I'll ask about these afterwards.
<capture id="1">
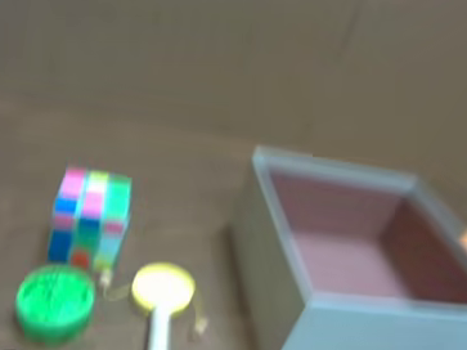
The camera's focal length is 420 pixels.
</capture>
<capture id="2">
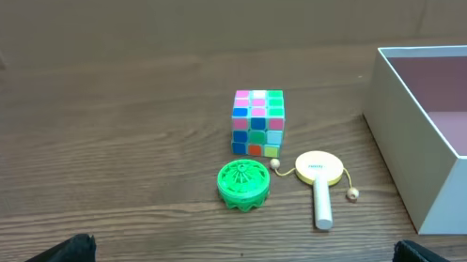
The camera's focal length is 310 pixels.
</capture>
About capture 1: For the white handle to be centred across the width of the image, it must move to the right.
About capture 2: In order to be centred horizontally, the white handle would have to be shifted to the left.
